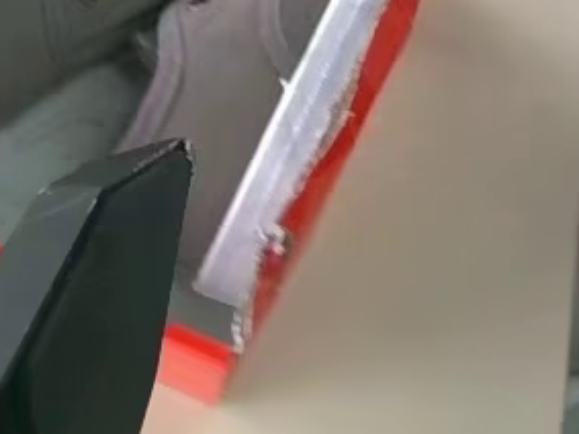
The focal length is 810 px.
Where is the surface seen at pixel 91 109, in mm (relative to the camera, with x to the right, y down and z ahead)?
(-65, -36, 275)

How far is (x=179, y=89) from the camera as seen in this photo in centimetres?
23.6

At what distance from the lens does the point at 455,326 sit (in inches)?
10.62

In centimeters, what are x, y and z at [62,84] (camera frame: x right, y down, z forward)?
(-7.3, -4.3, 27.1)

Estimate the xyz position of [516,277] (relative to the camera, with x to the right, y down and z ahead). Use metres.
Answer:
(0.079, 0.021, 0.277)

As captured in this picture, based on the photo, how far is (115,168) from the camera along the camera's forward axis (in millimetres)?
90

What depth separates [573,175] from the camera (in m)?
0.29

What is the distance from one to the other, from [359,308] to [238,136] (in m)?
0.07

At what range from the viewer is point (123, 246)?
0.274 ft

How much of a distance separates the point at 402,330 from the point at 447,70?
0.10 m

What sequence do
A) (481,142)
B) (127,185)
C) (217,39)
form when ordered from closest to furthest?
(127,185) < (217,39) < (481,142)

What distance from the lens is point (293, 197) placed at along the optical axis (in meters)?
0.21

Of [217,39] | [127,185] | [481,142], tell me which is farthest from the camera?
[481,142]

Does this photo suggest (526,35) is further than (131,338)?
Yes

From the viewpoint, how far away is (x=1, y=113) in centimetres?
25.8

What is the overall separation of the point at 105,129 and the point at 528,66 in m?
0.16

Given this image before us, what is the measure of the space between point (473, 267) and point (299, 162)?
0.317 ft

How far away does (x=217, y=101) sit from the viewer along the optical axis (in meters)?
0.23

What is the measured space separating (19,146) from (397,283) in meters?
0.13

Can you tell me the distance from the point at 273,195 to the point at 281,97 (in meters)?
0.04

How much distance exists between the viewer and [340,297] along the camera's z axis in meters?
0.27

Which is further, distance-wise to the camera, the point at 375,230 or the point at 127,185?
the point at 375,230
